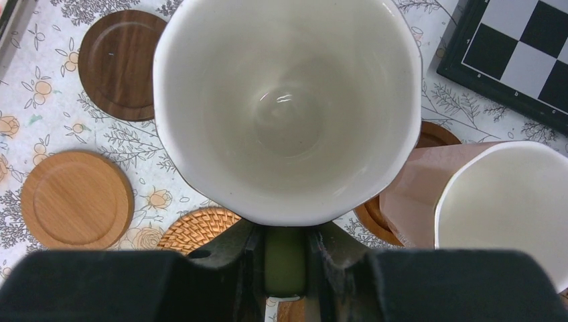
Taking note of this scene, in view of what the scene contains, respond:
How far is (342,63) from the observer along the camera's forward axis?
101mm

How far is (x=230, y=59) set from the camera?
10.0 centimetres

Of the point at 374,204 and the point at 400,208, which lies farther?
the point at 374,204

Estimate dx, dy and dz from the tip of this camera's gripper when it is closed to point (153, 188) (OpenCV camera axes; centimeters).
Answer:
(-11.5, 0.3, 10.1)

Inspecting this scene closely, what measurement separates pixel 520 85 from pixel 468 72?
46 mm

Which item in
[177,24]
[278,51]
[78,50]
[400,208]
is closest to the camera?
[177,24]

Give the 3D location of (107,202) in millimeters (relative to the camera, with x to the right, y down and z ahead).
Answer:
(-152, 33, 243)

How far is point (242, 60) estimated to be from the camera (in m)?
0.103

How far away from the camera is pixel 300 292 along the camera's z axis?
93mm

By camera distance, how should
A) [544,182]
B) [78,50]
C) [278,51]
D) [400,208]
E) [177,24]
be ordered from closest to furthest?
[177,24] < [278,51] < [544,182] < [400,208] < [78,50]

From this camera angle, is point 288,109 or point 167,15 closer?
point 288,109

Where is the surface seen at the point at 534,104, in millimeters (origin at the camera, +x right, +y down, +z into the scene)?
(207, -50, 239)

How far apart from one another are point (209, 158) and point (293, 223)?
3.3cm

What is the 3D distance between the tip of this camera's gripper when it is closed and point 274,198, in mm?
57

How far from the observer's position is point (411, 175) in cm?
18.1

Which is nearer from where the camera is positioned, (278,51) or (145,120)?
(278,51)

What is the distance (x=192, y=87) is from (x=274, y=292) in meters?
0.071

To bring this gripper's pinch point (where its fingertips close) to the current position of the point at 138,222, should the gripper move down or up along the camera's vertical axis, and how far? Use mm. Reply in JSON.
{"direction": "down", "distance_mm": 32}

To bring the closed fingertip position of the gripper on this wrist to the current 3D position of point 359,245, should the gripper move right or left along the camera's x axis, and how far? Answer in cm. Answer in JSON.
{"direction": "right", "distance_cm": 2.1}

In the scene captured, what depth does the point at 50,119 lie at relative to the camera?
24.3cm

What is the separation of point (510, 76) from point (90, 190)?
0.363 metres

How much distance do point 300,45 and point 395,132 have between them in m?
0.045

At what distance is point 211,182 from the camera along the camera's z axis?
0.088 metres

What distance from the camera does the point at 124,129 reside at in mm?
246

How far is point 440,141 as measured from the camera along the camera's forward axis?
0.249 metres

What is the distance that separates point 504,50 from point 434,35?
0.181 ft

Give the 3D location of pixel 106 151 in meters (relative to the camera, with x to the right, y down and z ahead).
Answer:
(-0.155, -0.011, 0.247)
